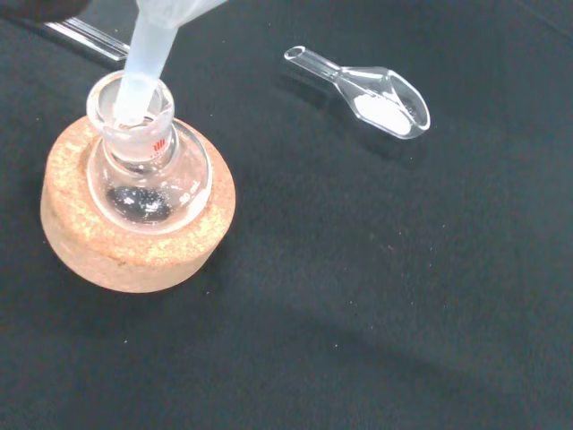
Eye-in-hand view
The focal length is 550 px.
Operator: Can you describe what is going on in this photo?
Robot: A clear round flask sits in a cork ring, with the narrow end of a whitish translucent piece, like a funnel stem, in its neck. To the right lies a clear scoop-shaped glass vessel holding white powder, and part of a clear glass rod or tube shows at the upper left.
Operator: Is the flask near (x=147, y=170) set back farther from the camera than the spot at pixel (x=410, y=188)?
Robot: nope
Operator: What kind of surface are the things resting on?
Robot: A dark, nearly black flat surface
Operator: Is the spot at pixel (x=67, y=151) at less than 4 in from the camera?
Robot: nope
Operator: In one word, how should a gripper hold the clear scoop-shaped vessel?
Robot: Gently
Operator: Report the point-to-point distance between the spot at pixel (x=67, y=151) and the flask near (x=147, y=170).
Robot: roughly 1.4 in
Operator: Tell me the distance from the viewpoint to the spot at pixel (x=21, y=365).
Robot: roughly 8.0 in
